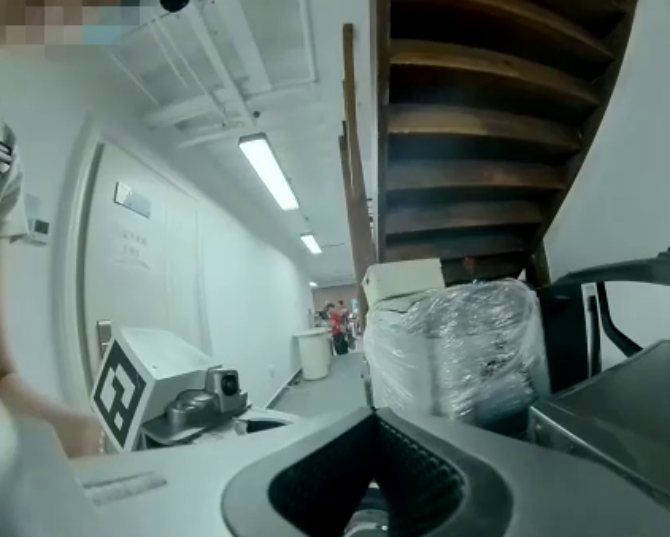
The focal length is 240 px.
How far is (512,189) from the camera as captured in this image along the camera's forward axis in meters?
1.106

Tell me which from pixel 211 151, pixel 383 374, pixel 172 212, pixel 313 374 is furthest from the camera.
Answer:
pixel 313 374

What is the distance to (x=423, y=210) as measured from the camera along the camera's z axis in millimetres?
1293

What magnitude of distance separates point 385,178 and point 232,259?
1845 mm

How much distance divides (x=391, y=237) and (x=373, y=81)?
79.5 centimetres

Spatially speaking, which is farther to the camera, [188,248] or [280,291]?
[280,291]

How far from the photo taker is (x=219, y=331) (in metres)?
1.922

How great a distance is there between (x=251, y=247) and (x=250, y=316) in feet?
2.792

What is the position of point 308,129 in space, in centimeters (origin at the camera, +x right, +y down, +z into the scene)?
(-24.8, -116.9, 192.5)

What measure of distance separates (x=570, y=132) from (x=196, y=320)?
104.70 inches

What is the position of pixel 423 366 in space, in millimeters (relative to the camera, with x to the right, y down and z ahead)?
(233, 264, 580)

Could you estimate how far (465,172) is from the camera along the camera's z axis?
1.083m

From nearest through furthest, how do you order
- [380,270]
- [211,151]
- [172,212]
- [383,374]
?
[383,374] → [380,270] → [172,212] → [211,151]

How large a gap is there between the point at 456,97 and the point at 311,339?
11.311ft

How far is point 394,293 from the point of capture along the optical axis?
0.949 m

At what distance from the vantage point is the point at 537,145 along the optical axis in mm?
901

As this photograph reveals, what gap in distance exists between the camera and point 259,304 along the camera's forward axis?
2.887 meters

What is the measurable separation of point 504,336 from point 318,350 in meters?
3.357

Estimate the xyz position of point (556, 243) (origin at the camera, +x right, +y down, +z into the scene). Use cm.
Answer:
(145.1, -20.5, 118.5)

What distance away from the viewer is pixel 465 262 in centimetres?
138.9

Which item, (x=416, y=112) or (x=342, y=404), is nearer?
(x=416, y=112)

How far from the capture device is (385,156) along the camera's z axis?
99.7 cm

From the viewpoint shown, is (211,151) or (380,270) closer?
(380,270)
